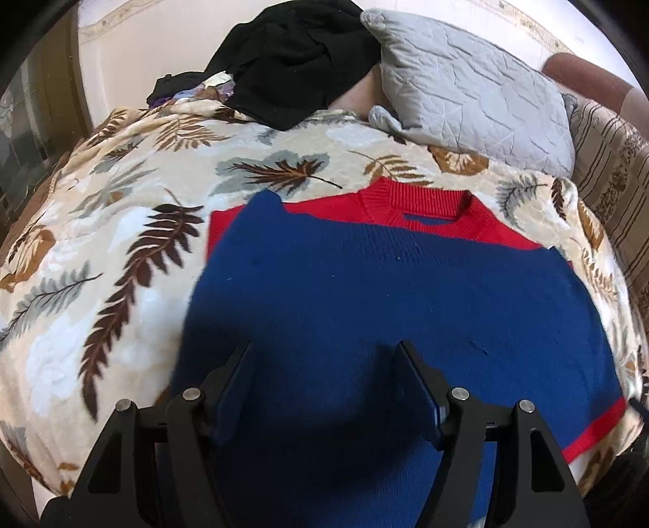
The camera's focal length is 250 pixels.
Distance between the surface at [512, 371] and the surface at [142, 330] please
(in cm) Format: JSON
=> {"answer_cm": 25.3}
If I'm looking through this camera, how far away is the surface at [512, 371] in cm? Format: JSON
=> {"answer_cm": 12.0}
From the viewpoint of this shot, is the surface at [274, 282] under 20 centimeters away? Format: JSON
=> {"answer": true}
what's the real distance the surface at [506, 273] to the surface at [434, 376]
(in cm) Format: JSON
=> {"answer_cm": 16.1}
